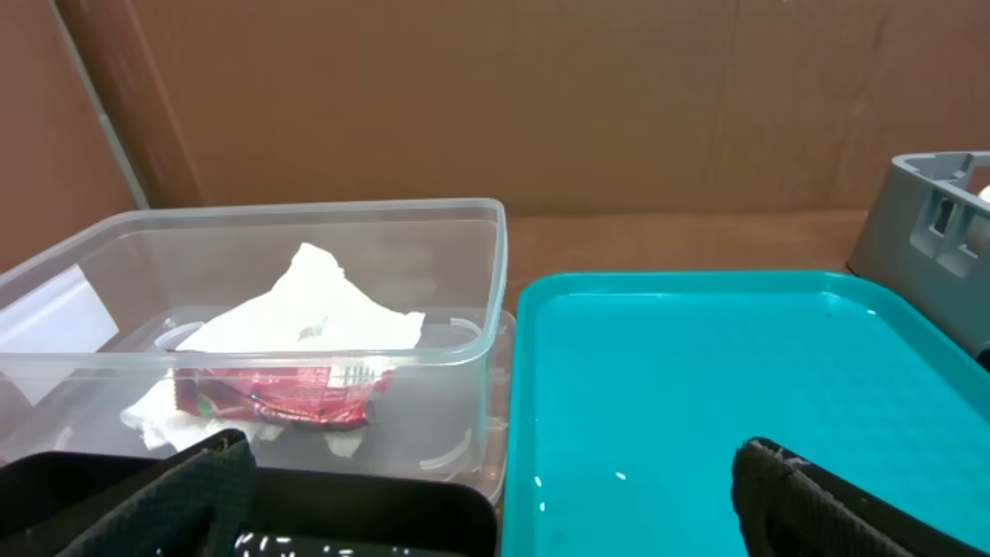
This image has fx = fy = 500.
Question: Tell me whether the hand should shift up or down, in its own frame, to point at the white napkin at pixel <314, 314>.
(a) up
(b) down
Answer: b

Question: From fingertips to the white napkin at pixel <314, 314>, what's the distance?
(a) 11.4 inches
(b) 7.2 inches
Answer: a

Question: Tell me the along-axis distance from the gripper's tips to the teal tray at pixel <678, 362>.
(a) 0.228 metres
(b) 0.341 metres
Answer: a

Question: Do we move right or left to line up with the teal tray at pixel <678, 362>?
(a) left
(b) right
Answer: b

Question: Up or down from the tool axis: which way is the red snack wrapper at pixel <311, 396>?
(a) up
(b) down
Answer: b

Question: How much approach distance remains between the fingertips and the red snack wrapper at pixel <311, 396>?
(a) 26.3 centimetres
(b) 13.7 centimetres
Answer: b

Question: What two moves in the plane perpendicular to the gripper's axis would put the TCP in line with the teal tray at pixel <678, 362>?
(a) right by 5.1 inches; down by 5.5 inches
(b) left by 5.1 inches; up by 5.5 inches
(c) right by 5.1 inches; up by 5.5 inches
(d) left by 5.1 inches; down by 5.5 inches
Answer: a

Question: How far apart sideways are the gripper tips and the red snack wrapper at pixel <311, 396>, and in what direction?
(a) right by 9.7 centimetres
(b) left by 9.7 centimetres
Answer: b

